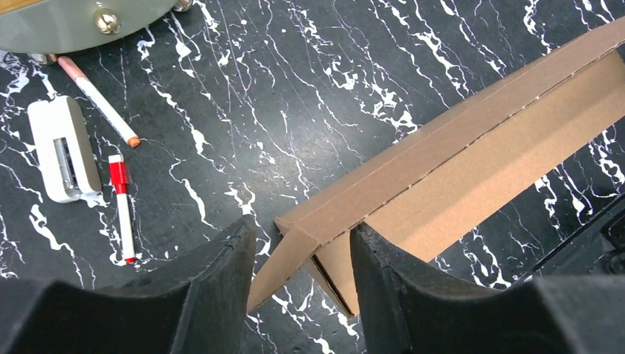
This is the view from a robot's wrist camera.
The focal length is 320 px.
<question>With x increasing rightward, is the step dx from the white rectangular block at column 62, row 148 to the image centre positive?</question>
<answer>yes</answer>
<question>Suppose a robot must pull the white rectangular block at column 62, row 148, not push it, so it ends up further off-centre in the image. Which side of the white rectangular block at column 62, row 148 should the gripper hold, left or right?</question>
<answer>left</answer>
